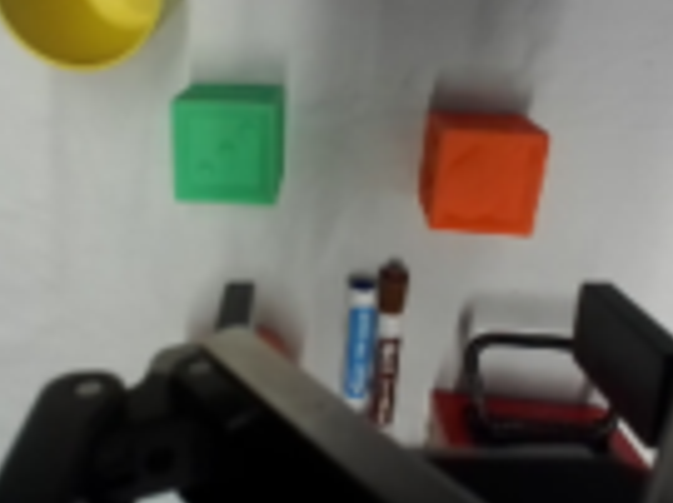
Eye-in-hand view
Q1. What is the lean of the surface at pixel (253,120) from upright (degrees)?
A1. 88

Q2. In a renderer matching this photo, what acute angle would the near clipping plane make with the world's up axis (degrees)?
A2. 67

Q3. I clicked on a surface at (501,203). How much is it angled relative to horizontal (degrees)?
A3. 2

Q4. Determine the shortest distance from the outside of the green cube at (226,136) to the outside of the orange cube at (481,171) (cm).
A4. 8

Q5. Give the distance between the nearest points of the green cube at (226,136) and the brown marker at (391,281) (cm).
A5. 9

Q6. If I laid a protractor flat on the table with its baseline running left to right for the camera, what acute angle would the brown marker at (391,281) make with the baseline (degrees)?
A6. 87

